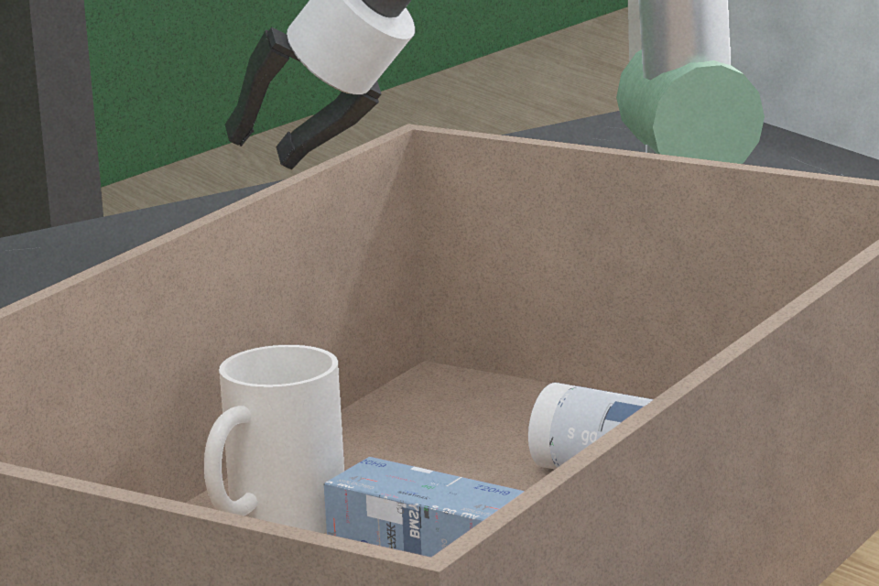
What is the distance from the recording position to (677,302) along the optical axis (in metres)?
1.679

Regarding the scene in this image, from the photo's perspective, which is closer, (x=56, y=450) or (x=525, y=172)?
(x=56, y=450)

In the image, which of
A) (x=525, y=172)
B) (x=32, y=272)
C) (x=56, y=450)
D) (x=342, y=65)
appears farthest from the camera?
(x=32, y=272)

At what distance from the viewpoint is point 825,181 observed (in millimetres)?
1595

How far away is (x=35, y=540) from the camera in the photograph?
120.7cm

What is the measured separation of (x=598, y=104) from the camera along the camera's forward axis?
5916mm

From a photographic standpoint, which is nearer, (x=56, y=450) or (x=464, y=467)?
(x=56, y=450)

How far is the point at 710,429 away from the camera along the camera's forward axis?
1.293 m

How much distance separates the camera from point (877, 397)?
4.857ft

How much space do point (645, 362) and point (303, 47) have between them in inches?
13.75

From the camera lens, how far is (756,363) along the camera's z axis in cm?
133.0

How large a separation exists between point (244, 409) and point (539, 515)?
0.384 metres

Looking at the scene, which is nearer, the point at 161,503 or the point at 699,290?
the point at 161,503

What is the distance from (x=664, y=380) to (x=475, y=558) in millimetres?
613

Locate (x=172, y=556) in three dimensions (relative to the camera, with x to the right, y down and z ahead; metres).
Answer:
(-0.120, 0.118, 1.162)

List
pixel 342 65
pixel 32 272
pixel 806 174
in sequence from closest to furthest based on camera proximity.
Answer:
pixel 806 174
pixel 342 65
pixel 32 272

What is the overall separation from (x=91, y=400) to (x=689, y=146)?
2.028ft

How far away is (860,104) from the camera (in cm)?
224.5

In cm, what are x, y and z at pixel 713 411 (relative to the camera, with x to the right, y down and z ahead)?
(13.7, 5.9, 129.3)

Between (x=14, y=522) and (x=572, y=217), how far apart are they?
23.25 inches

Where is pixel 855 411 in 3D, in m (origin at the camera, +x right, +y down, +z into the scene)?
(0.234, 0.067, 1.455)

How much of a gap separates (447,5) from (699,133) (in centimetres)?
436.2

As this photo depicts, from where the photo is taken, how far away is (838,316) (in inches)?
55.67
